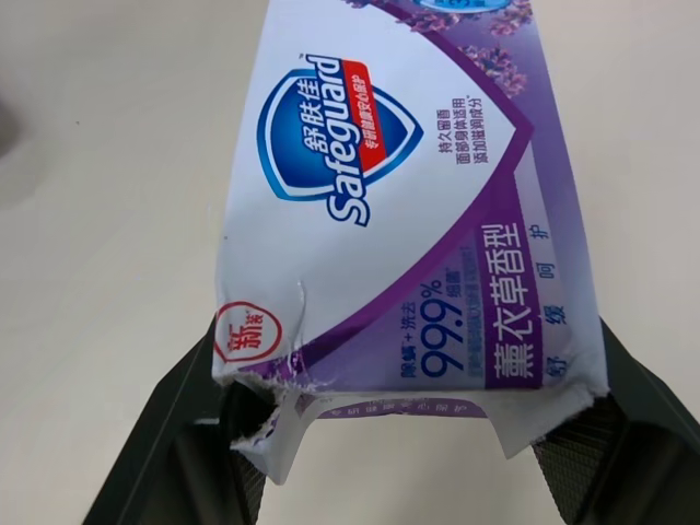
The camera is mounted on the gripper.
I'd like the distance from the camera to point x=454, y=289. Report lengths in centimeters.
about 6.2 cm

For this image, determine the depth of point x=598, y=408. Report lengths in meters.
about 0.062 m

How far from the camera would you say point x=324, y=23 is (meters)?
about 0.094 m

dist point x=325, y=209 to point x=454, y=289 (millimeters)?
about 25 mm

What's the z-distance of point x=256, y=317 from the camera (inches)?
about 2.5 in

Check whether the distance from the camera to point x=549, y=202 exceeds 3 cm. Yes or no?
yes

